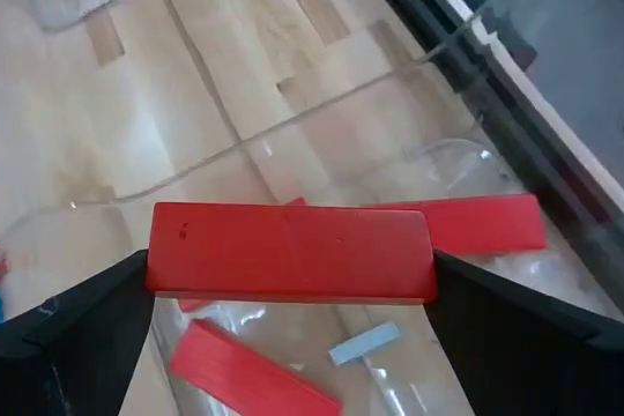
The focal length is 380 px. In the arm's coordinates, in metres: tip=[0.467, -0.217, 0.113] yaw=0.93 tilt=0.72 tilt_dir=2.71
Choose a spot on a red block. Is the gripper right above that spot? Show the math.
Red block: pixel (266, 253)
Going straight down, the gripper lands at: (296, 268)
Error right in the image ≈ -0.007 m
Error up in the image ≈ 0.001 m
Image right, in the arm's axes = (cos(yaw), sin(yaw)) = (cos(0.93), sin(0.93)) = (0.598, 0.802)
Image up, in the arm's axes = (-sin(yaw), cos(yaw)) = (-0.802, 0.598)
Move = error right * image right + error up * image up = -0.007 * (0.598, 0.802) + 0.001 * (-0.802, 0.598) = (-0.005, -0.005) m
Target = tip + move = (0.467, -0.217) + (-0.005, -0.005) = (0.462, -0.222) m
Length of the move = sqrt((-0.005)^2 + (-0.005)^2) = 0.007 m
Lined up (within 0.02 m)? 0.007 < 0.02, so yes
